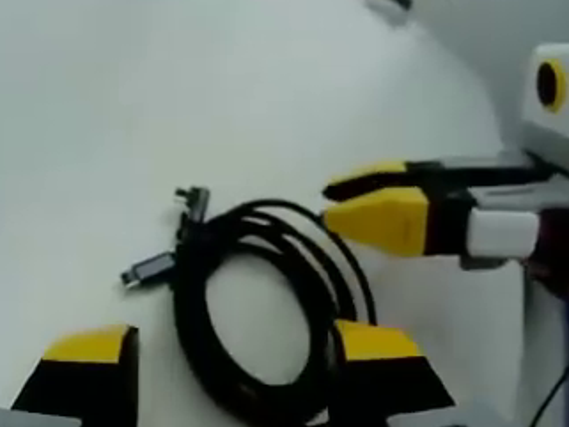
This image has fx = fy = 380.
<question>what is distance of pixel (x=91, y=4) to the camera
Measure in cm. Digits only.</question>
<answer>25.5</answer>
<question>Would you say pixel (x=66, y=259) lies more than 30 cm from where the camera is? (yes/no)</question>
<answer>no</answer>
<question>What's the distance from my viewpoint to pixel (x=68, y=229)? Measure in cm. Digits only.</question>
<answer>15.1</answer>
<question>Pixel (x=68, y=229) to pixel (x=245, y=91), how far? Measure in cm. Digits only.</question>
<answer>19.3</answer>
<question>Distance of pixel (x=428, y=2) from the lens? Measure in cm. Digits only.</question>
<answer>171.6</answer>
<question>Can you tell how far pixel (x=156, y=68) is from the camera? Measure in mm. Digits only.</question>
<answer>252</answer>
